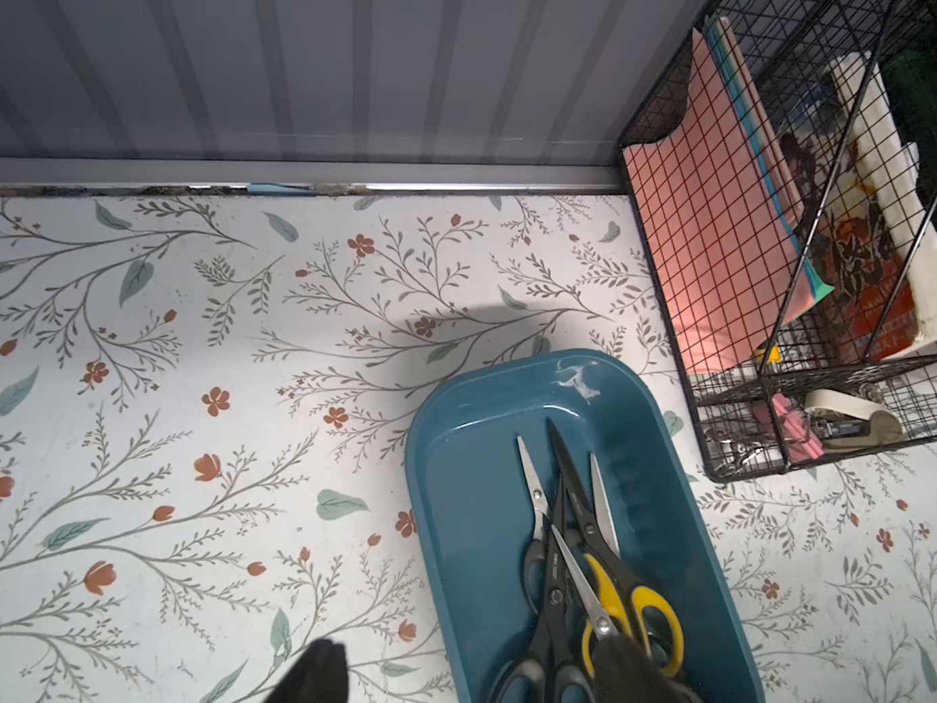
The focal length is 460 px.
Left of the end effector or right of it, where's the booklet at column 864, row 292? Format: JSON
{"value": "right"}
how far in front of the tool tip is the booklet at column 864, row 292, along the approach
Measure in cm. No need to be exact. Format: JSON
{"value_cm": 26}
